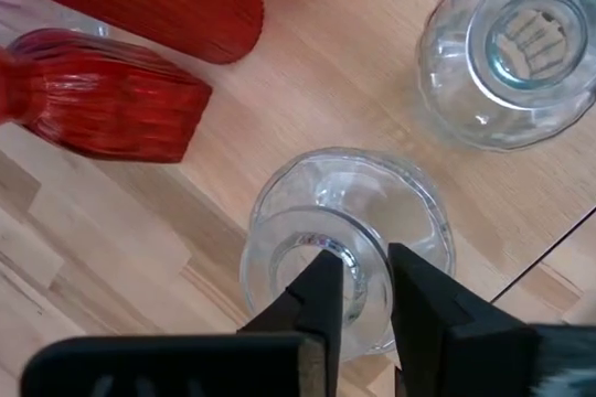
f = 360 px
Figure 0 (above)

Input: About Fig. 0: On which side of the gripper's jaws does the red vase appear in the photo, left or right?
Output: Left.
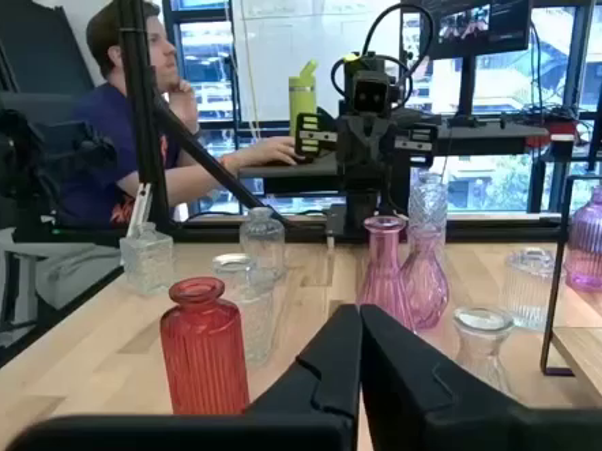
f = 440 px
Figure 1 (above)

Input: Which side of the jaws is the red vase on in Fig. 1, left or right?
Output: Left.
